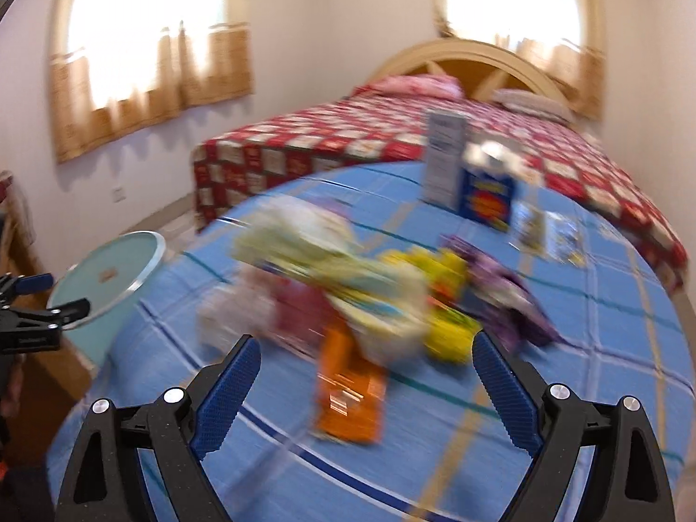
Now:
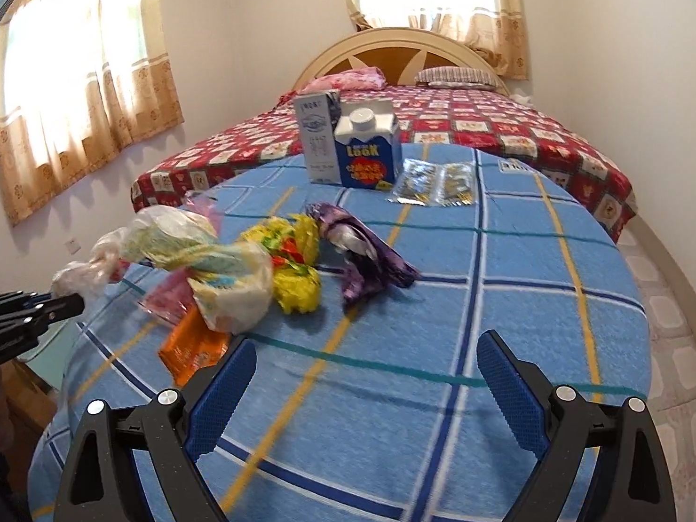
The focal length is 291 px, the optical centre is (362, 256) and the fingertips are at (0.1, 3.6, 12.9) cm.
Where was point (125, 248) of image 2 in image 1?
[244, 245]
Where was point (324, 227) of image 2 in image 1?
[480, 274]
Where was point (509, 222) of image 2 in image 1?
[609, 292]
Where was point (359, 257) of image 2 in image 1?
[518, 315]
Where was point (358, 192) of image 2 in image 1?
[479, 228]
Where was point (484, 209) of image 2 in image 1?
[591, 274]
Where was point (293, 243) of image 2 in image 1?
[438, 280]
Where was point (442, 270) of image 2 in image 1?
[565, 332]
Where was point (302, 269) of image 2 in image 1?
[452, 311]
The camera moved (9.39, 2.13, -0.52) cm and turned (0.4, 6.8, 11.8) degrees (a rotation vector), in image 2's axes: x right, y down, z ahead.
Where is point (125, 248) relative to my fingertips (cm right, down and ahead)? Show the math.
Same point in image 1: (244, 245)
Lens distortion: too large to triangulate
Depth by eye ≈ 17.8 cm
Right of the camera ≈ -19.3 cm
Down from the camera ≈ -0.7 cm
From the fingertips = (right, down, depth) - fingertips = (-19.3, -0.7, 17.8) - (0.1, 3.6, 12.9) = (-19.4, -4.3, 4.9) cm
Would closing now pinch that exact spot? no
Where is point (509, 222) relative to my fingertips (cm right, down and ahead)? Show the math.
Same point in image 1: (609, 292)
Lens distortion: too large to triangulate
Depth by eye ≈ 25.5 cm
Right of the camera ≈ 14.1 cm
Down from the camera ≈ -3.3 cm
From the fingertips = (right, down, depth) - fingertips = (14.1, -3.3, 25.5) - (0.1, 3.6, 12.9) = (14.0, -6.9, 12.6) cm
Would closing now pinch that exact spot? no
